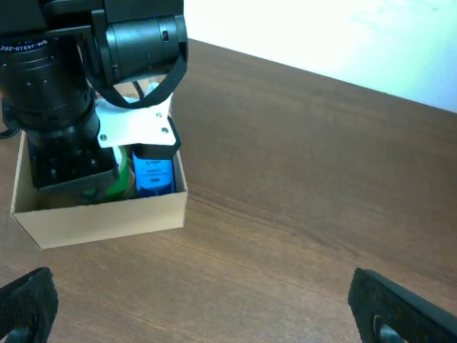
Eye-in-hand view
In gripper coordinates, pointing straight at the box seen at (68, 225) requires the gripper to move down.
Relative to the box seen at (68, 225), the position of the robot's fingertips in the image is lower.
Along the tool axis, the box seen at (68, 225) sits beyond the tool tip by 233 millimeters.
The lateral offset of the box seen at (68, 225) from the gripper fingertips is 166 millimeters to the left.
